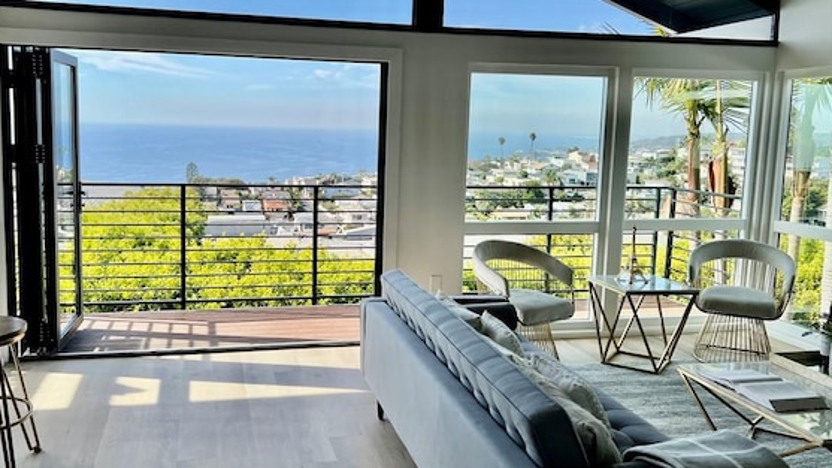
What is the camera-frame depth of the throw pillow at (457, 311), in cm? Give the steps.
Edge pixels: (435, 292), (481, 326)
Actual size across the view ≈ 24.7 cm
Size in pixels = √((481 − 435)² + (326 − 292)²) = 57 px
Focal length ≈ 700 px
Depth = focal length × actual size ÷ size in pixels = 700 × 24.7 ÷ 57 = 303.3 cm
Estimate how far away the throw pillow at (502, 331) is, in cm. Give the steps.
Edge pixels: (480, 318), (524, 351)
Actual size across the view ≈ 23.1 cm
Size in pixels = √((524 − 480)² + (351 − 318)²) = 55 px
Depth = focal length × actual size ÷ size in pixels = 700 × 23.1 ÷ 55 = 294.0 cm
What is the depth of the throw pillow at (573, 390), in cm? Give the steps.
Edge pixels: (526, 353), (610, 423)
Actual size across the view ≈ 36.0 cm
Size in pixels = √((610 − 526)² + (423 − 353)²) = 109 px
Depth = focal length × actual size ÷ size in pixels = 700 × 36.0 ÷ 109 = 231.2 cm
